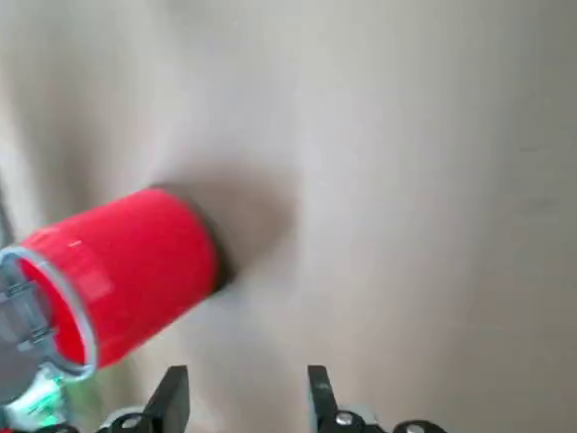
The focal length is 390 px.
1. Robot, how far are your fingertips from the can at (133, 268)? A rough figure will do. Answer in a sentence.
Distance is 31 cm.
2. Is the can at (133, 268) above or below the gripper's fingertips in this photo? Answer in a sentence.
In the photo, the can at (133, 268) is above the gripper's fingertips.
